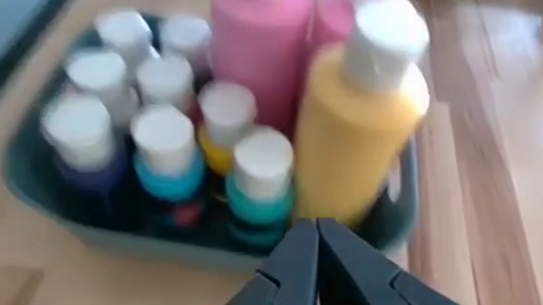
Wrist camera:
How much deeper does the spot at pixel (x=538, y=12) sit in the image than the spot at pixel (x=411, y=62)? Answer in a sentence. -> My estimate is 32.3 cm.
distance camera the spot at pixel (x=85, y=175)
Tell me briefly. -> Looks like 19.9 cm.
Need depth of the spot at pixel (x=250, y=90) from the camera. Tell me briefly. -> About 21.6 cm from the camera.
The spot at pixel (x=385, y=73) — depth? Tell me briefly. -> Close to 14.9 cm.
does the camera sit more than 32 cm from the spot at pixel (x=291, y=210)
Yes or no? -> No.
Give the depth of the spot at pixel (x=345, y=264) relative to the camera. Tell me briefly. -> Roughly 7.6 cm from the viewpoint.
